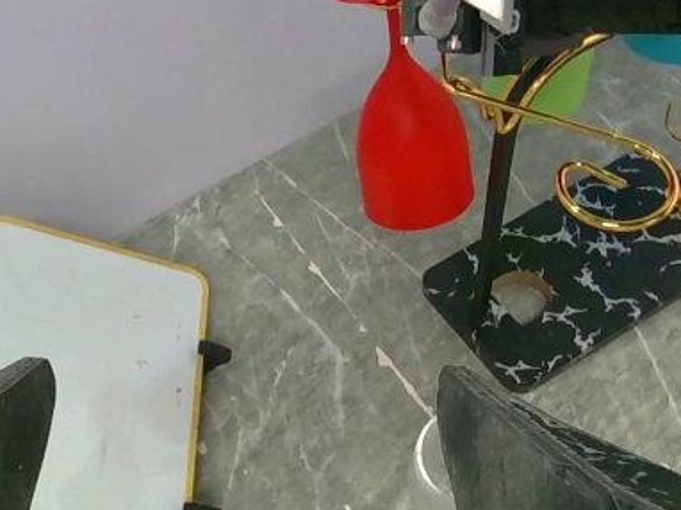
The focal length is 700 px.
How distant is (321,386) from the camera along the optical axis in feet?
2.007

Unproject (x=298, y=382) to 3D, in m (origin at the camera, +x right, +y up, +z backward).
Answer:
(-0.038, -0.113, -0.616)

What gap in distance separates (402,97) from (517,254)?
9.39 inches

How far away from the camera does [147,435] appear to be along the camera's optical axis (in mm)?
543

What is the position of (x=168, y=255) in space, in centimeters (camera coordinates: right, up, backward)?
(-18.0, -0.1, -71.6)

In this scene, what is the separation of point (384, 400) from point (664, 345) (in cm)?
23.5

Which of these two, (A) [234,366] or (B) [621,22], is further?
(A) [234,366]

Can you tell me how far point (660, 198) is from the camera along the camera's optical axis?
67.8 centimetres

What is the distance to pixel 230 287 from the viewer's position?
2.242 ft

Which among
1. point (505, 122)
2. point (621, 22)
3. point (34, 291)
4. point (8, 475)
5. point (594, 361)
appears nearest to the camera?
point (8, 475)

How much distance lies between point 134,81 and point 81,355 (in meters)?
0.258

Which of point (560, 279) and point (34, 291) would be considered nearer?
point (34, 291)

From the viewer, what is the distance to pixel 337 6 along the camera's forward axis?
0.710m

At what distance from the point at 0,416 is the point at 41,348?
18.42 inches

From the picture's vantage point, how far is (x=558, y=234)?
0.663 metres

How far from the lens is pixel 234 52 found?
67.6cm

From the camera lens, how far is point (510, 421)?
0.370 ft

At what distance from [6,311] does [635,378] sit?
0.515 meters

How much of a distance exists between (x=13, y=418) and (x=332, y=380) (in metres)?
0.508

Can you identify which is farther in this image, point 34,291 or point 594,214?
point 594,214

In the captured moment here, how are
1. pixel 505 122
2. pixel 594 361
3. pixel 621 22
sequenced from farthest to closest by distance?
pixel 594 361 → pixel 505 122 → pixel 621 22

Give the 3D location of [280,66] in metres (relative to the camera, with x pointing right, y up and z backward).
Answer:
(-0.062, 0.191, -0.720)

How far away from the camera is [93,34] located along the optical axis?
1.912 ft
